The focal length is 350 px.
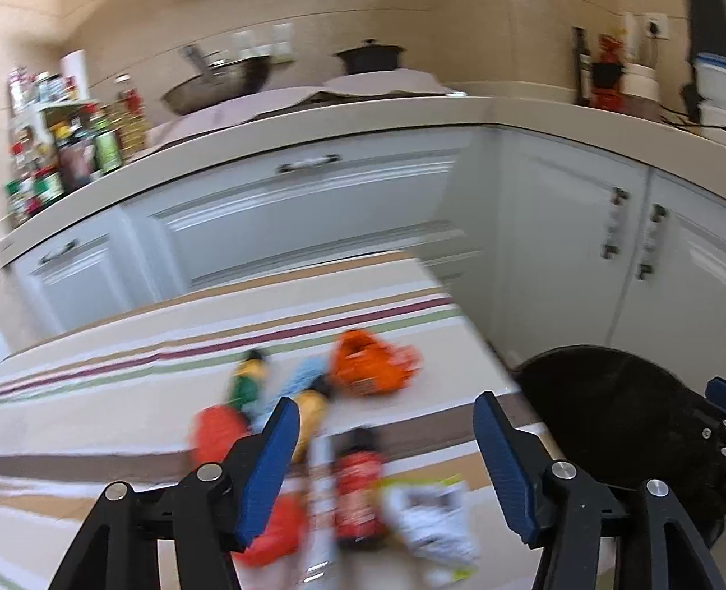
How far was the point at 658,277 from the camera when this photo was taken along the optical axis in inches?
14.36

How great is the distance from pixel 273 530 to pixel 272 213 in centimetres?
61.6

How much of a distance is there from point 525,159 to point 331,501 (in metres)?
0.69

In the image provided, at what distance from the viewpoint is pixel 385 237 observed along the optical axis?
75.3cm

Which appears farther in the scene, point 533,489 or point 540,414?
point 540,414

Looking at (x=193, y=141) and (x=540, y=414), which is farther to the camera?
(x=193, y=141)

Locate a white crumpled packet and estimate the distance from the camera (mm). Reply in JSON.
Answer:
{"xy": [434, 524], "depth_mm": 125}

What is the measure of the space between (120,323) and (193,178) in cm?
33.1

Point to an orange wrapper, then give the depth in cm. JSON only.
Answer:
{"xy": [370, 370], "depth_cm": 21.7}

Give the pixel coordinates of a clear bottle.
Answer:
(319,535)

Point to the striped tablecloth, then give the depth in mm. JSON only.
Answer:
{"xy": [101, 434], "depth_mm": 217}

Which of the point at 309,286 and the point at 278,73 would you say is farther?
the point at 278,73

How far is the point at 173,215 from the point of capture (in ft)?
1.99

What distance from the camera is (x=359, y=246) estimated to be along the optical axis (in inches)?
29.44

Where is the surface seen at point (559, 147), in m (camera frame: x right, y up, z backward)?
(0.347, 0.273, -0.507)

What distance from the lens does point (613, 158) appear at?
394mm

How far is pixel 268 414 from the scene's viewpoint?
215 mm

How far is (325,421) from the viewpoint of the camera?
0.22 metres

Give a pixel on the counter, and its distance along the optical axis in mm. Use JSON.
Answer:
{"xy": [381, 109], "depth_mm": 590}

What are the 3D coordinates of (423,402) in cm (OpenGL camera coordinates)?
(4.0, -7.2, -22.0)

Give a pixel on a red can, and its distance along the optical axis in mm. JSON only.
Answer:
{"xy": [359, 493], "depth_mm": 150}

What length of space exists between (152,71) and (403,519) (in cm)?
134.5

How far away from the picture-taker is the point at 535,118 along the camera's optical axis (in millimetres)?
517
